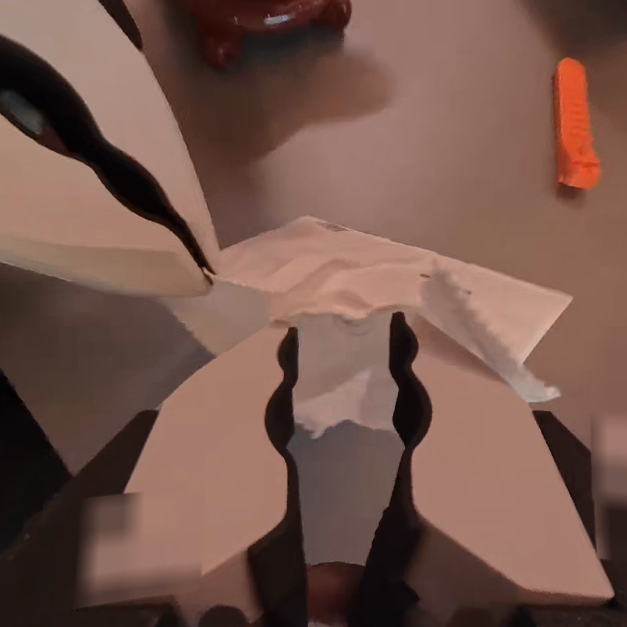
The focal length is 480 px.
### Point column 394, row 597 vs point column 252, row 604, which is nearer the lens?
point column 252, row 604

### Depth reading at point column 515, row 323 in cm? Digits only.
14.4

### Which would the camera see as farther away: point column 457, row 145 or point column 466, row 321?
point column 457, row 145

### How much more distant than point column 563, row 574 is point column 408, row 297 in cm? Digits only.
7.5

### Can you estimate how far point column 563, row 574 is from point column 252, row 604 in cm? Digits only.
4.4

### Point column 394, row 597 from point column 466, row 321, distance in cm? Digits only.
11.8

